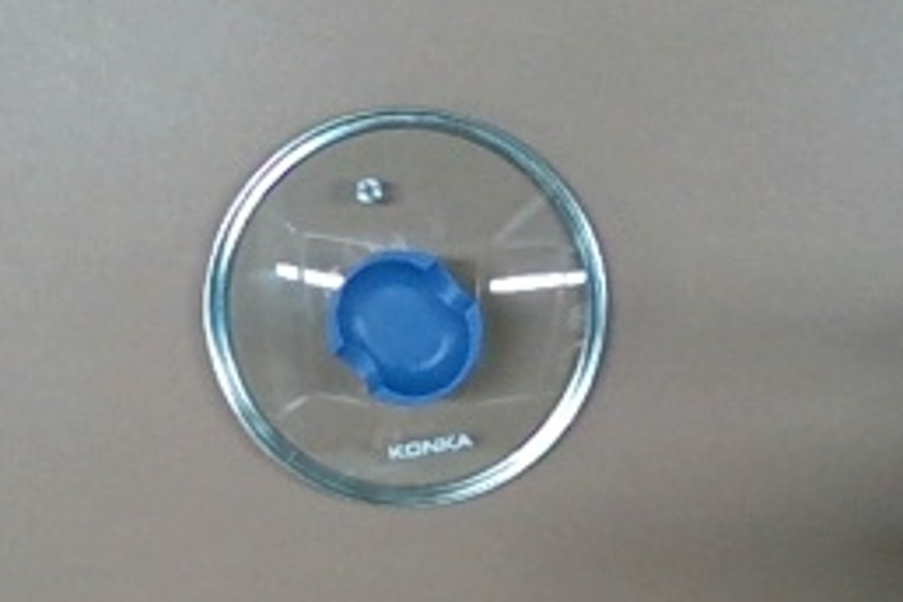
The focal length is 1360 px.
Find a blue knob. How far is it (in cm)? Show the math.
Location: (407, 323)
Opposite edges: (350, 272), (462, 383)
Apparent size = sqrt((462 - 350)^2 + (383 - 272)^2) = 158 px
Physical size: about 6.2 cm
Depth = focal length * physical size / apparent size = 1360 * 6.2 / 158 = 53.4 cm
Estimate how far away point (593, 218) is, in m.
0.584
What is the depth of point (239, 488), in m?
0.610
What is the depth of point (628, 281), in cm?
59.0
